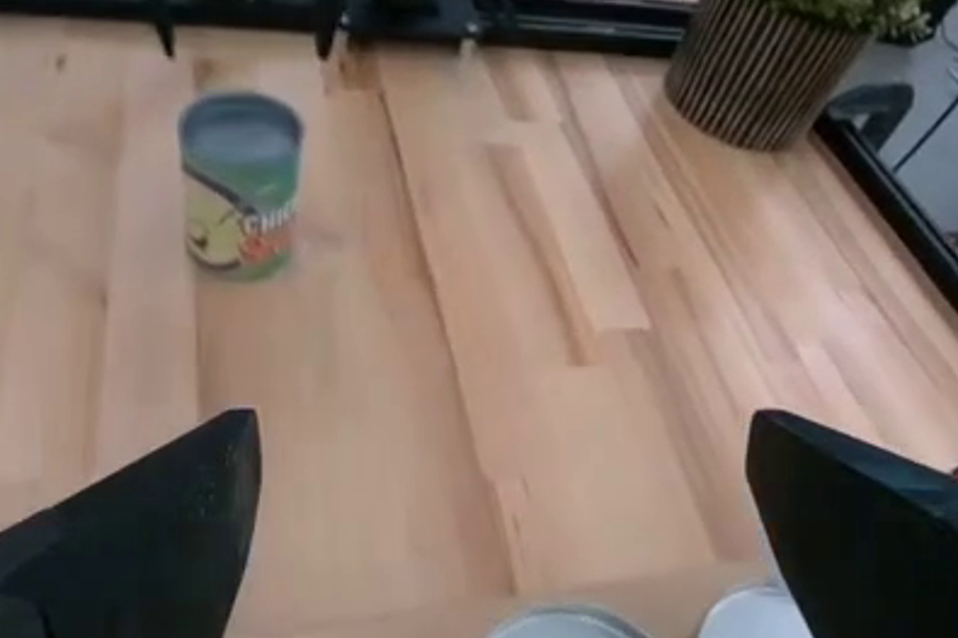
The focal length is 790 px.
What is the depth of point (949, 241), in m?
0.600
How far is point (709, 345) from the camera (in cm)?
49.7
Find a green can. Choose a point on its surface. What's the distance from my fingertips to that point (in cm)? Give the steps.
Where the fingertips would meet: pixel (520, 438), depth ≈ 10.9 cm
Green can: pixel (241, 129), depth ≈ 41.6 cm
Ahead = object depth - fingertip depth = 41.6 - 10.9 = 30.7 cm
Right of the fingertips ≈ -11.8 cm
Down from the fingertips ≈ -11.1 cm
Distance = √(ahead² + right² + down²) = √(30.7² + (-11.8)² + (-11.1)²) = 34.7 cm
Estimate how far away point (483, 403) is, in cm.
43.1
